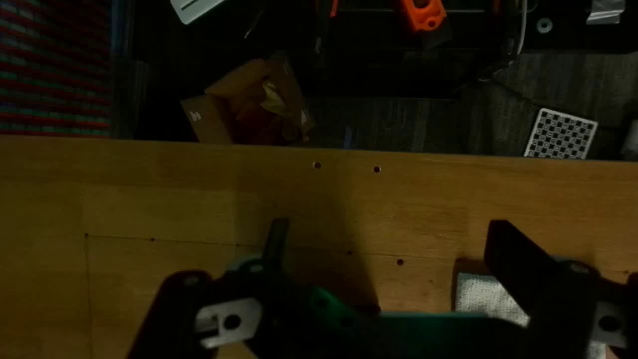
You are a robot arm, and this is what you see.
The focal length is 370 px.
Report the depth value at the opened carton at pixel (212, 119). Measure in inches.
46.8 inches

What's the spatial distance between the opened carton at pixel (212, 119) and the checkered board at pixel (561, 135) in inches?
48.0 inches

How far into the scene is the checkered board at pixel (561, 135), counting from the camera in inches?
51.5 inches

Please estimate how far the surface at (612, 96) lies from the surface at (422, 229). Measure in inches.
48.9 inches

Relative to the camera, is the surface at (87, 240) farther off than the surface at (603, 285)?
yes

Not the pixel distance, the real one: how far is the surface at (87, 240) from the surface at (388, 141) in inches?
41.6 inches

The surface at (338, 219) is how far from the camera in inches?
19.9 inches

